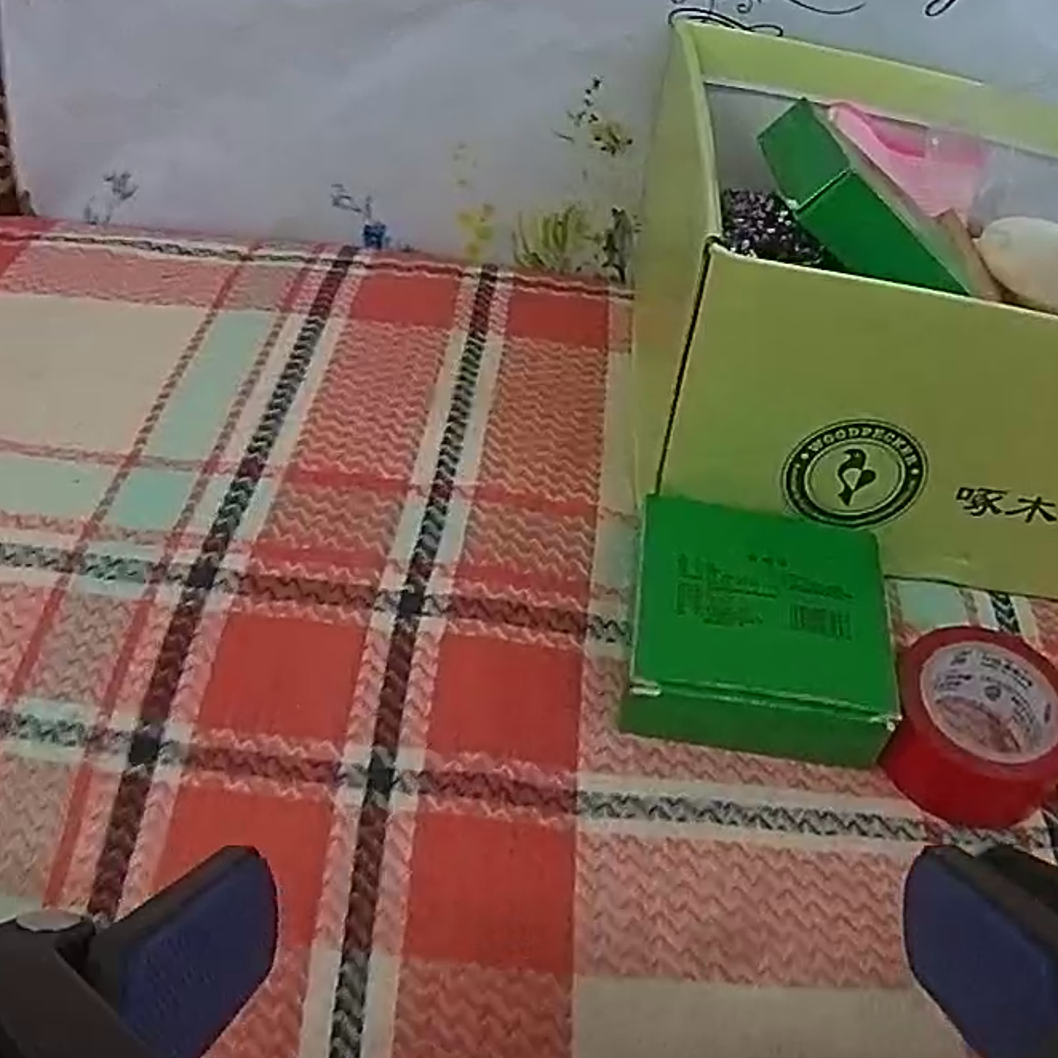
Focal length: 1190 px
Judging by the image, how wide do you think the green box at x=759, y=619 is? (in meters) 0.06 m.
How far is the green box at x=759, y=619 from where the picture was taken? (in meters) 0.26 m.
